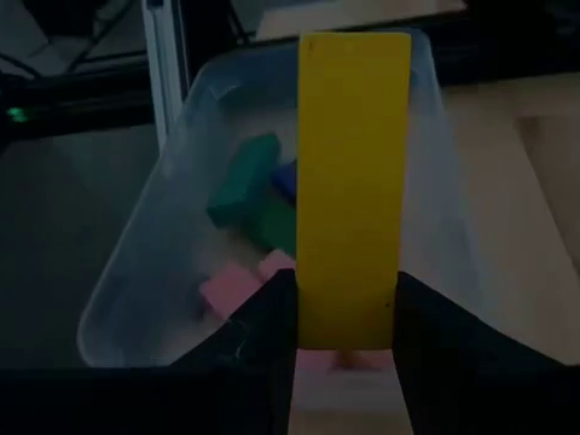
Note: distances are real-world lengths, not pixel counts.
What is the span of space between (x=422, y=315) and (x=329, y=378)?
0.313 ft

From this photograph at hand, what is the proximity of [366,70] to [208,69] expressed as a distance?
161 mm

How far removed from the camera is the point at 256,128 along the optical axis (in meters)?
0.244

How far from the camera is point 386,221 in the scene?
91mm

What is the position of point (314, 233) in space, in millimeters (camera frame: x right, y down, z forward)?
(6, 4, 92)

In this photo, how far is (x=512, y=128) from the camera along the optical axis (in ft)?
0.747

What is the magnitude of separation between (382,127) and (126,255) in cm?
10.7

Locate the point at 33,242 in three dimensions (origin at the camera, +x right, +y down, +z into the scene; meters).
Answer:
(-0.861, 0.083, 1.353)

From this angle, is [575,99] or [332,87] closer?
[332,87]

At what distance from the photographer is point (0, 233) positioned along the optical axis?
142.9cm

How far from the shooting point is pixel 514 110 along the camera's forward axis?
0.237 meters

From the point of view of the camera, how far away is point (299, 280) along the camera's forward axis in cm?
9.4

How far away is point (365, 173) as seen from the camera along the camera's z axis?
3.53 inches

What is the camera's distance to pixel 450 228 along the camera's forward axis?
0.192 meters

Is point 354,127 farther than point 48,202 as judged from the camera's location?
No

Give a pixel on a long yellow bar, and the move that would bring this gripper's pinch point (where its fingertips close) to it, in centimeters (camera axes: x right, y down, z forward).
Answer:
[354, 181], offset (-0.1, -2.7, -1.8)

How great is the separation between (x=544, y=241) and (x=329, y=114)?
145mm

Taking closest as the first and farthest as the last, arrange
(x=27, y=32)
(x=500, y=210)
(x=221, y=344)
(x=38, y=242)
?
1. (x=221, y=344)
2. (x=500, y=210)
3. (x=38, y=242)
4. (x=27, y=32)

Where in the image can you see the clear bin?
(135,278)
